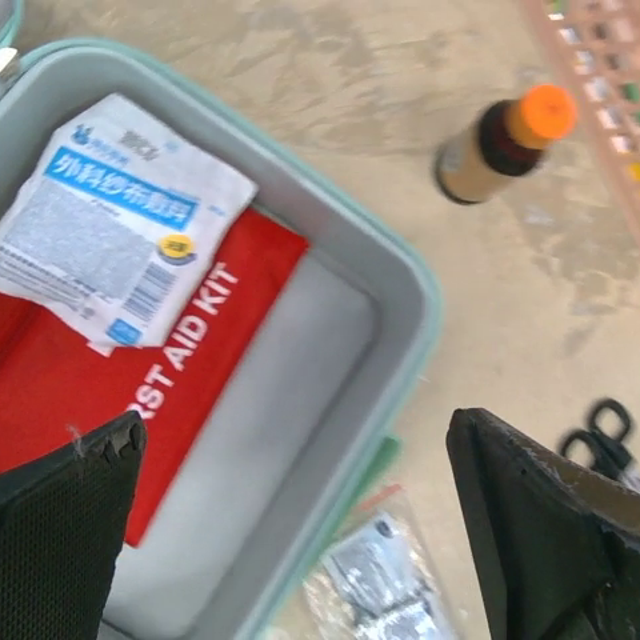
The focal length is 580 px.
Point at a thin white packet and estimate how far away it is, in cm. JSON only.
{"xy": [99, 247], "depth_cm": 28.2}
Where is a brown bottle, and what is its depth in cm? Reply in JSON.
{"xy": [492, 154], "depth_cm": 31.5}
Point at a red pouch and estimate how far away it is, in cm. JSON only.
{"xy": [12, 390], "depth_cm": 28.8}
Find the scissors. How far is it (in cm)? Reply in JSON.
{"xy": [614, 463], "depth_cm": 39.0}
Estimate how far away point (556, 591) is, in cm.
9.6
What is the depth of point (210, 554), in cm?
31.9
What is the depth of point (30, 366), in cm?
29.1
